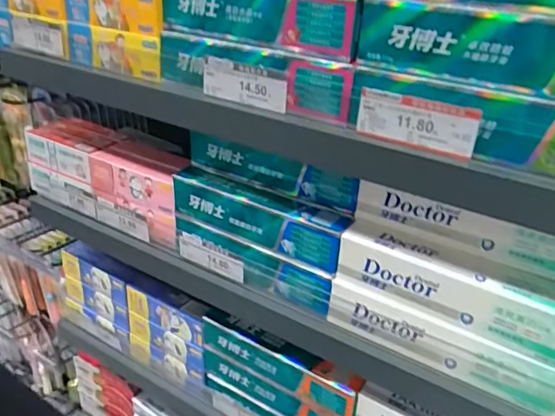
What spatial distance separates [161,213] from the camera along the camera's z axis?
647 millimetres

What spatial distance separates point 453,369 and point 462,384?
0.066 ft

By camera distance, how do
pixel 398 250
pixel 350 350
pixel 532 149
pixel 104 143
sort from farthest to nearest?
1. pixel 104 143
2. pixel 350 350
3. pixel 398 250
4. pixel 532 149

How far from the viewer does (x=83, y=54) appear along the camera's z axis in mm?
605

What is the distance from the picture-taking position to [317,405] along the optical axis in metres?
0.613

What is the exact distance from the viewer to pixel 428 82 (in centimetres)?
40.6

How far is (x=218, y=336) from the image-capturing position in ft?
2.187

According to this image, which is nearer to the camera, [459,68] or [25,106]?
[459,68]

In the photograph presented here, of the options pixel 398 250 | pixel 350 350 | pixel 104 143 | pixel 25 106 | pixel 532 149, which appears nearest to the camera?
pixel 532 149

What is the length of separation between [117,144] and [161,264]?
0.194m

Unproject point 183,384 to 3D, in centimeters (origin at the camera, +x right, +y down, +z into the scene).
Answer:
(-14.3, 27.0, 75.7)

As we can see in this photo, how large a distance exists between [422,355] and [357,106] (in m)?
0.259

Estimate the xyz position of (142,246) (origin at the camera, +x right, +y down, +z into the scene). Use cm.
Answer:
(-18.2, 5.2, 66.4)

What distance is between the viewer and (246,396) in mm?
686

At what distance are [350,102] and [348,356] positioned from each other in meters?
0.287

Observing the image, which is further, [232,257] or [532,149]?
[232,257]

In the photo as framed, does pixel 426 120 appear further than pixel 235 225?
No

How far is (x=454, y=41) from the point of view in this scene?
0.397m

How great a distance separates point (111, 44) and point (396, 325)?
453 millimetres

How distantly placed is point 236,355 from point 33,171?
0.417m

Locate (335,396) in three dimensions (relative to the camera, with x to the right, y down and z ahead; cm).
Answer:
(6.8, 22.2, 58.5)

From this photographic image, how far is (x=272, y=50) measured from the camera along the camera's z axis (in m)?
0.492

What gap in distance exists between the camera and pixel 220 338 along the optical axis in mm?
665
